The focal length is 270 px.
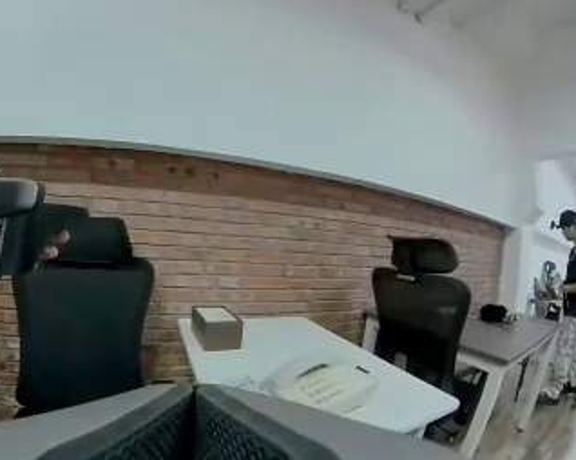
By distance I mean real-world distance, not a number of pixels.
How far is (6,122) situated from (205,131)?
0.785m

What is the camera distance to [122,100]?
855 mm

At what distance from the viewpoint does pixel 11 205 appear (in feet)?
0.464

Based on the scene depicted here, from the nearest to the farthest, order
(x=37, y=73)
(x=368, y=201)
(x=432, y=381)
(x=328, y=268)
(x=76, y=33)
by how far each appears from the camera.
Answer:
(x=37, y=73), (x=76, y=33), (x=432, y=381), (x=328, y=268), (x=368, y=201)

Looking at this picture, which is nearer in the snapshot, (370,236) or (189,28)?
(189,28)

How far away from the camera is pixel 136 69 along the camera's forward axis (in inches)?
34.69

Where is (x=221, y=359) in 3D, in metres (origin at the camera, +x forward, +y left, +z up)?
(0.738, 0.177, -0.383)

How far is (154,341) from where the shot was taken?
3.286 ft

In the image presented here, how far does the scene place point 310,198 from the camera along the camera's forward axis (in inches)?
56.16

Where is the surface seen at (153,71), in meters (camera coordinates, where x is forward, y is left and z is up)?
(0.916, 0.489, 0.647)

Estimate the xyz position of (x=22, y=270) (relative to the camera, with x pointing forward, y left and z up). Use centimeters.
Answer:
(20.7, 29.0, -4.3)

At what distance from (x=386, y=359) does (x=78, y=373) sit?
54.23 inches

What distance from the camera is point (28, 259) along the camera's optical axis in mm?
211

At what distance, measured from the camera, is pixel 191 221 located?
1103 mm

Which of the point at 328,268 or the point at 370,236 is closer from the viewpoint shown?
the point at 328,268

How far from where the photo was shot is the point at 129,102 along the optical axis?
2.854 ft

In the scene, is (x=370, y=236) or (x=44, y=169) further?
(x=370, y=236)

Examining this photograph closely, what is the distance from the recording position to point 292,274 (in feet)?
4.464

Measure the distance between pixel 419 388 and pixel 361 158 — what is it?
106.9cm

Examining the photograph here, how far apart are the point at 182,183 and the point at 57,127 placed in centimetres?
55.0

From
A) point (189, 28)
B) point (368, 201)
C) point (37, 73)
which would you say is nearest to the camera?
point (37, 73)

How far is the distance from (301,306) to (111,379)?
3.097ft

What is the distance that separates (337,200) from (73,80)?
135.4 centimetres
